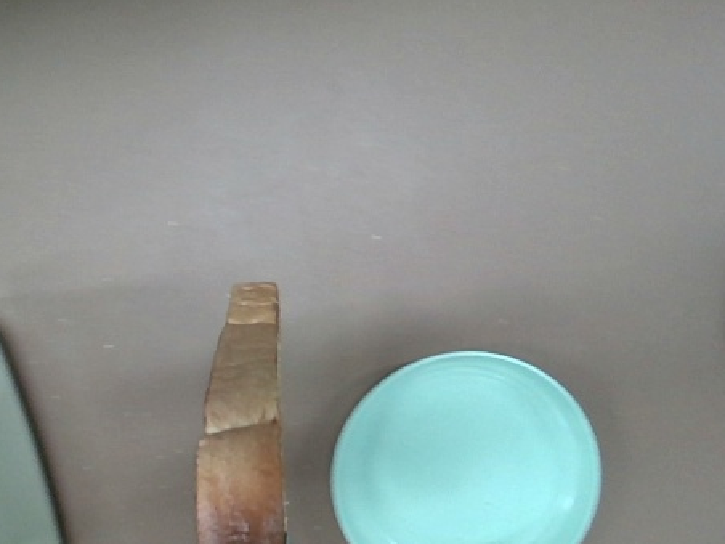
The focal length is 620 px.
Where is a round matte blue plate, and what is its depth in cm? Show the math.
Location: (465, 459)
Edges: (332, 477), (600, 477)
Apparent size = 600 - 332 = 268 px
Physical size ≈ 20.3 cm
Distance = focal length × physical size / apparent size = 620 × 20.3 / 268 = 47.0 cm
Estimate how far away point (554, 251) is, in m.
0.47
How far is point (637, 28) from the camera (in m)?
0.44
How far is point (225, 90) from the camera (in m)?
0.46
